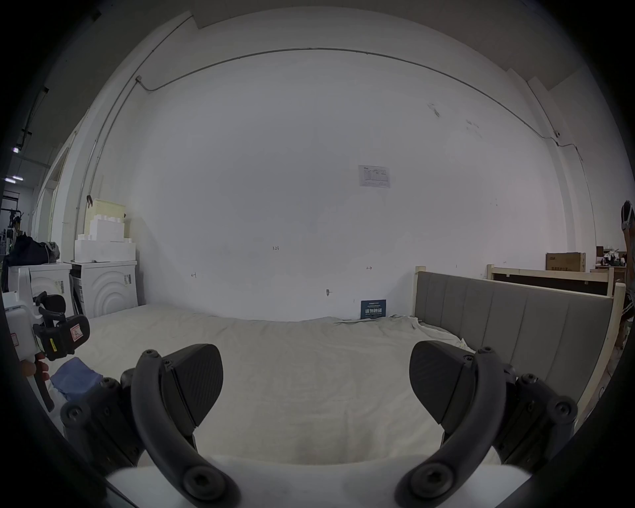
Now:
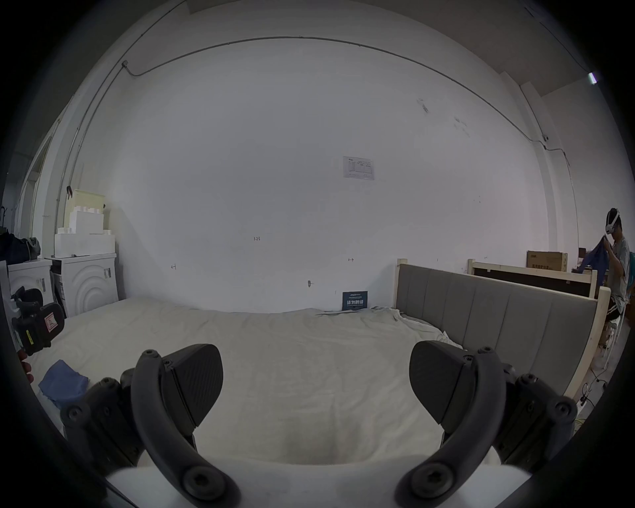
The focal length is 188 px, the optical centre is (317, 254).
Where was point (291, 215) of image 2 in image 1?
[308, 225]
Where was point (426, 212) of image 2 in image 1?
[443, 218]
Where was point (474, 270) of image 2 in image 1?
[493, 275]
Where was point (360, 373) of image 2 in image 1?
[375, 381]
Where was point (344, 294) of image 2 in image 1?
[363, 302]
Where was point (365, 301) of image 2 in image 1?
[384, 309]
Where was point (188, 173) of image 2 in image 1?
[207, 185]
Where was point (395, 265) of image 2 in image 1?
[413, 273]
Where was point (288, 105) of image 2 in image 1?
[301, 117]
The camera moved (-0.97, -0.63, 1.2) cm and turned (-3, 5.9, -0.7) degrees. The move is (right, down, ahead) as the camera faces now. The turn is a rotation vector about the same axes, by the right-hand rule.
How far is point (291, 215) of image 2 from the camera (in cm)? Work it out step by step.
Same point in image 1: (308, 225)
Lens distortion: small
Without the rotation = (308, 225) rotated by (3, -5.9, 0.7) degrees = (289, 214)
Parallax in x = 289 - 291 = -2 px, too small to triangulate
Depth ≈ 117.6 cm
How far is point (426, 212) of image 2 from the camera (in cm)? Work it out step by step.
Same point in image 1: (443, 218)
Lens distortion: too large to triangulate
Depth ≈ 128.5 cm
